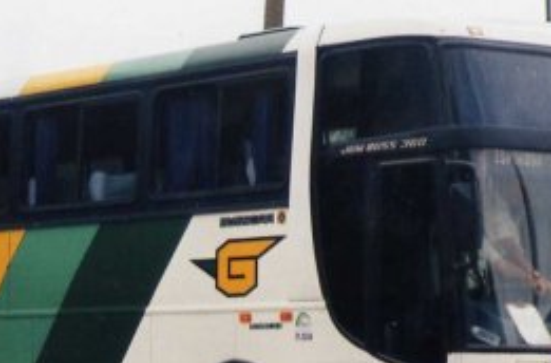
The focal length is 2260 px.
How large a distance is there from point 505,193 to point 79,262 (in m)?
4.31

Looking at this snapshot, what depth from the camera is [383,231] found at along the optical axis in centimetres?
1521

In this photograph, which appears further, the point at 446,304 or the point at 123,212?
the point at 123,212

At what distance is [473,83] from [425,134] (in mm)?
496

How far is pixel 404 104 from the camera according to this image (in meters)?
15.3

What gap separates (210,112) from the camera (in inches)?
661

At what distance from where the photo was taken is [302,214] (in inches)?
621

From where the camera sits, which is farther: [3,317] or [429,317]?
[3,317]

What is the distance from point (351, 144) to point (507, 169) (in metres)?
1.17

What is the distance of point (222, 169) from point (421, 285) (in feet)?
7.51

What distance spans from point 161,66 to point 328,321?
9.47 ft

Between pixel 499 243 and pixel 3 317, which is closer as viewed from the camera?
pixel 499 243

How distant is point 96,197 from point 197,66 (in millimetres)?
1463

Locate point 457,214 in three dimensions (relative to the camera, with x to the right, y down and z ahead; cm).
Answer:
(118, 21, 1472)

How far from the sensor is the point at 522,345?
1464 cm

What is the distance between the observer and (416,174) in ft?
49.3

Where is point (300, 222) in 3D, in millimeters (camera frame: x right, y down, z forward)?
(177, 288, 15783)

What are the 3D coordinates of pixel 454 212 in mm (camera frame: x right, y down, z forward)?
(1164, 199, 14730)

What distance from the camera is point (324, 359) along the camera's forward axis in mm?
15555

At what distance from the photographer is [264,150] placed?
53.2 ft

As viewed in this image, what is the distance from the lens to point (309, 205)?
1571 cm
